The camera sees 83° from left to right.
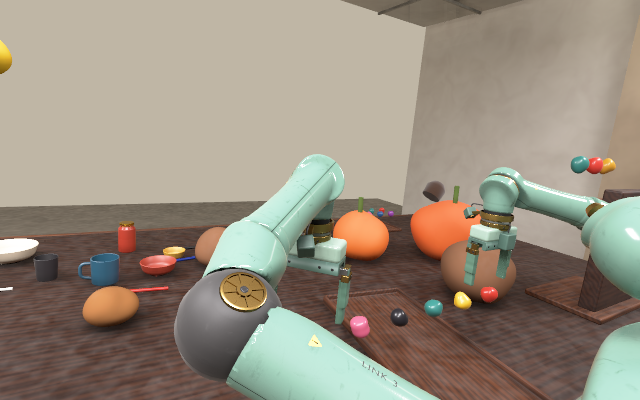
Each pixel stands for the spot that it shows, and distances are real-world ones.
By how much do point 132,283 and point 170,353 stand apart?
18.89 inches

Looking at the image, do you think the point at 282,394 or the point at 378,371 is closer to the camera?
the point at 282,394

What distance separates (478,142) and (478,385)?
16.587ft

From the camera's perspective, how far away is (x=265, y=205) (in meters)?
0.431

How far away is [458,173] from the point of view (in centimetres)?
566.7

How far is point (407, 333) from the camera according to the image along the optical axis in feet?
3.604

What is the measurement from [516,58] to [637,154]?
6.523ft

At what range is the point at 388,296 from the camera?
4.415ft

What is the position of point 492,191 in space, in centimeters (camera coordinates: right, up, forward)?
(37.7, 1.9, 78.7)

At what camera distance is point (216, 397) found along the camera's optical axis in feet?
2.591

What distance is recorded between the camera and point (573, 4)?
13.931 feet

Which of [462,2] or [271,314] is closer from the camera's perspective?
[271,314]

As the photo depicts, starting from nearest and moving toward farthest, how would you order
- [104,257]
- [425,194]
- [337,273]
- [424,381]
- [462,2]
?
1. [337,273]
2. [424,381]
3. [104,257]
4. [425,194]
5. [462,2]

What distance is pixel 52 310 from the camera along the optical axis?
3.527 ft

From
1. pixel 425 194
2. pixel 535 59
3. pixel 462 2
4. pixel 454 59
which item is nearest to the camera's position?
pixel 425 194

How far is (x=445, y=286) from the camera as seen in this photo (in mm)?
1519

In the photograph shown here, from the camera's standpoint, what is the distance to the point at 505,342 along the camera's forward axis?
1.119m

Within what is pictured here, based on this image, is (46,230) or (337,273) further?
(46,230)

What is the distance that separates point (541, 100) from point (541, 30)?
0.883 metres

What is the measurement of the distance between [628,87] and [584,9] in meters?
1.182

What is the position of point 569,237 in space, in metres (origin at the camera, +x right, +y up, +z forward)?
(3.006, -0.452, 4.332)

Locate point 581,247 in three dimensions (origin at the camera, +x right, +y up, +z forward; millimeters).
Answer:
(3073, -558, 4225)

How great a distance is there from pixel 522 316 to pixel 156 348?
48.01 inches
